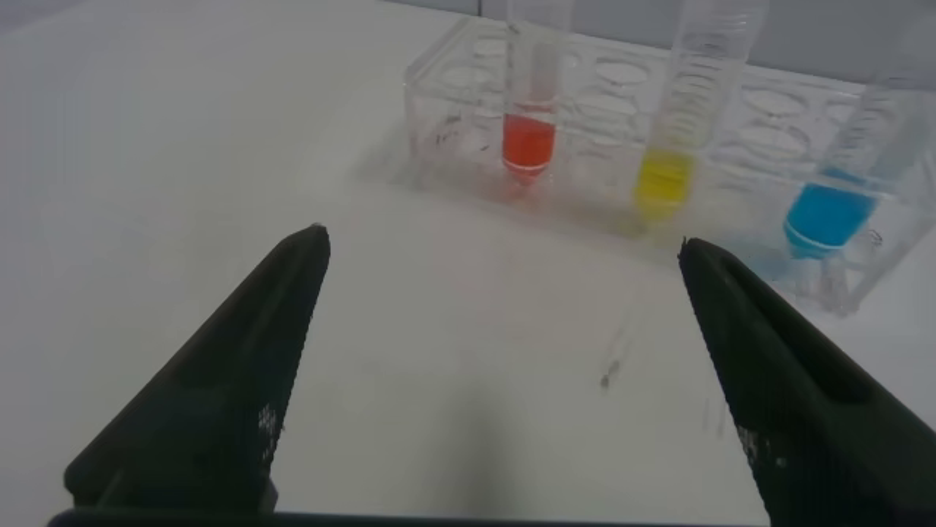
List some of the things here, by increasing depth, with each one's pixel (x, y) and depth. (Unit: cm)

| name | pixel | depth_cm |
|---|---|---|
| tube with blue liquid | [891, 126] | 18.8 |
| tube with yellow liquid | [714, 41] | 19.1 |
| tube with red liquid | [537, 30] | 21.9 |

